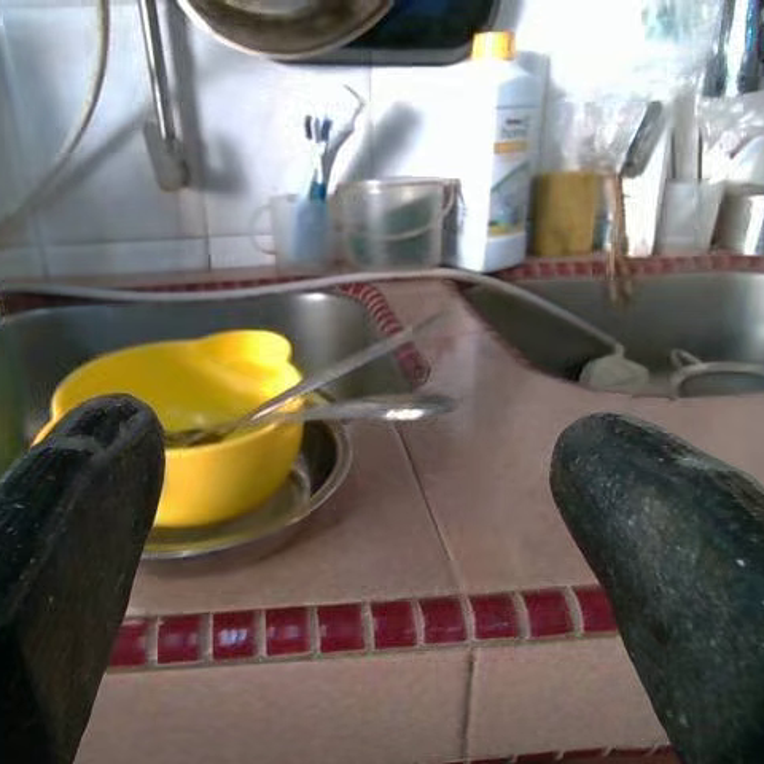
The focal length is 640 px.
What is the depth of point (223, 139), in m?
0.698
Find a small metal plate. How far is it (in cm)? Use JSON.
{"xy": [241, 540], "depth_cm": 24.1}
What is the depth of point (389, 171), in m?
0.724
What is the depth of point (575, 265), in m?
0.712
